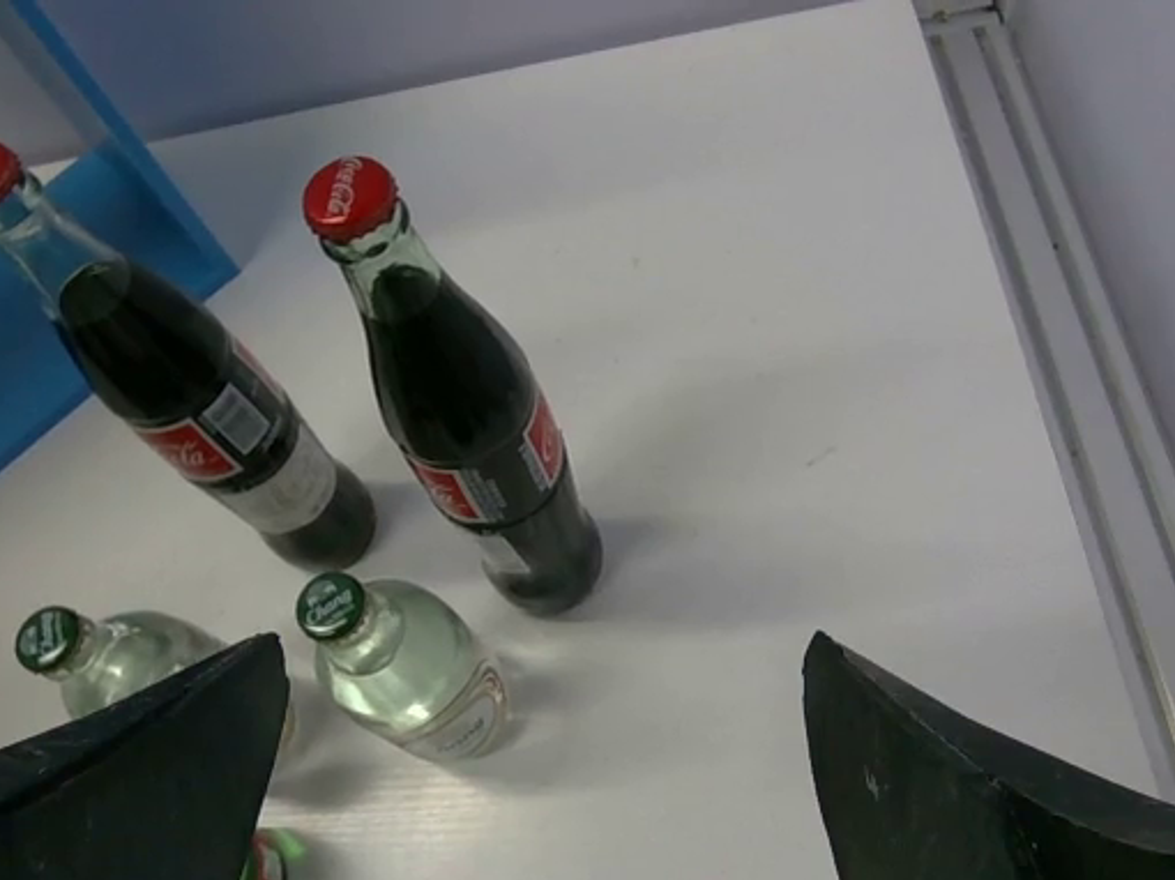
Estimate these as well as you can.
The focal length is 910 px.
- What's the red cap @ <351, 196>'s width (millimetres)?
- 26 millimetres
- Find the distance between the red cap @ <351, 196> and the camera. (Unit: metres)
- 0.251 metres
